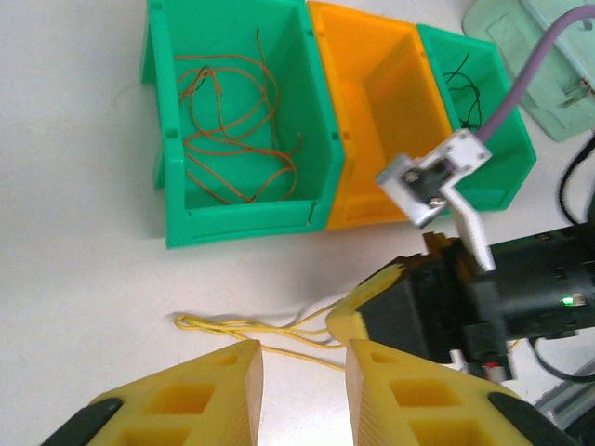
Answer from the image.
What depth does the camera see the orange bin located at (373, 111) at? No need to be exact. Answer: About 39 centimeters
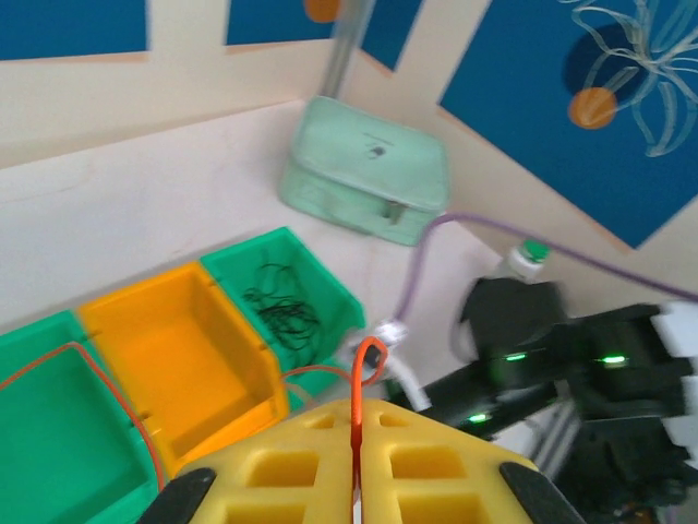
What depth does the camera see point (29, 243) at? No need to be exact. Answer: About 49 centimeters
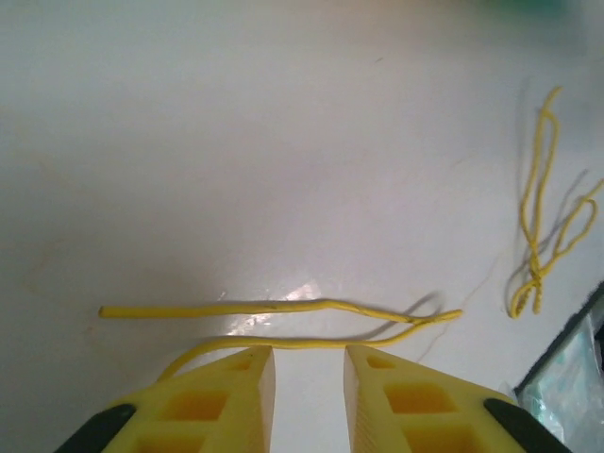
What depth does the camera see the white table located at (237, 142) at? No need to be exact. Answer: About 11 centimeters
